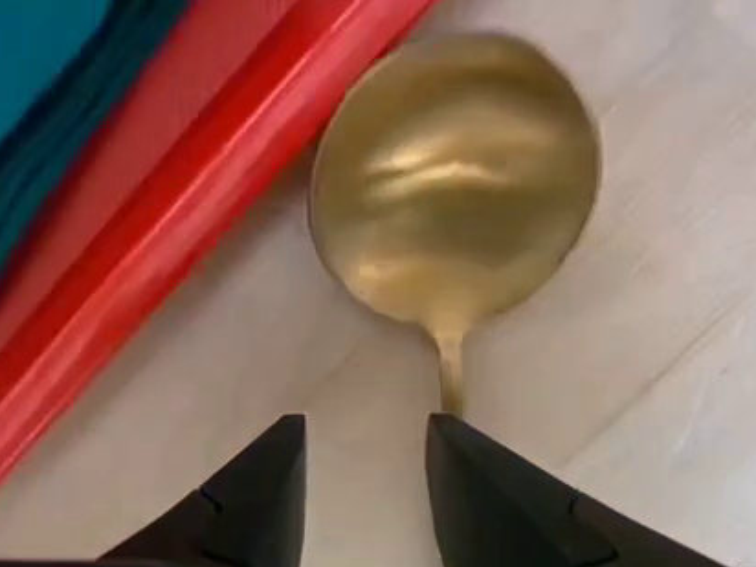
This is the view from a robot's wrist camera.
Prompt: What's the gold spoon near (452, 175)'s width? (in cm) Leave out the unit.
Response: 4.8

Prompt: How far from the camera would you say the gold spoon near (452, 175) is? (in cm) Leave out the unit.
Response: 10.3

